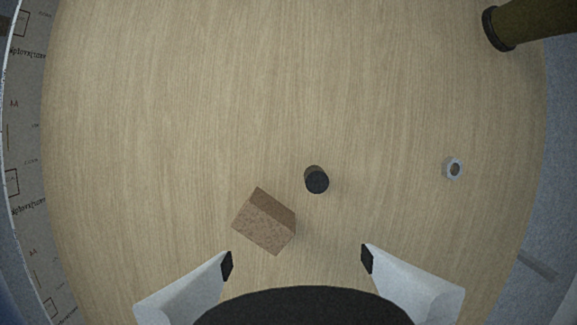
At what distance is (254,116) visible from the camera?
316 millimetres

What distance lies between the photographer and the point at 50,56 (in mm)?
296

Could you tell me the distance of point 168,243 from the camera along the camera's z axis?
0.349 m

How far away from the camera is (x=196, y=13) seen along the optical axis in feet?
0.957

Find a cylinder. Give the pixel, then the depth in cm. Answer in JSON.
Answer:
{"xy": [315, 180], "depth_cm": 28.7}

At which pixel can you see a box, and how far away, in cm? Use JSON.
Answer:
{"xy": [265, 221], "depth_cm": 26.7}

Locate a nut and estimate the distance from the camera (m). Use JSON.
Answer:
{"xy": [455, 170], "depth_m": 0.316}

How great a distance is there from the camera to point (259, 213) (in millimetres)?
266

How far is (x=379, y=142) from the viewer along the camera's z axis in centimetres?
31.9

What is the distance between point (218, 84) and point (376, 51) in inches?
8.84

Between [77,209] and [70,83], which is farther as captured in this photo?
[77,209]

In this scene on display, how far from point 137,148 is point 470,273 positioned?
656 millimetres

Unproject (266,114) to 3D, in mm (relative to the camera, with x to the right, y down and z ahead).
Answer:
(-29, -64, 315)

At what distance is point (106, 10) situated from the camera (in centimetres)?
28.5

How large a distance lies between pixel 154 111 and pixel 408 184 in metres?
0.394

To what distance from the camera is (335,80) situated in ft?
1.005

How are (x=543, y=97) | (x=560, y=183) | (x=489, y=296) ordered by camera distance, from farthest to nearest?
1. (x=560, y=183)
2. (x=489, y=296)
3. (x=543, y=97)

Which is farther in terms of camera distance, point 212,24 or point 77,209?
point 77,209

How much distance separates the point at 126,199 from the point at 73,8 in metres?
0.421

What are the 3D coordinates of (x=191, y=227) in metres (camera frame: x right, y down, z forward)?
(-0.150, 0.100, 0.343)
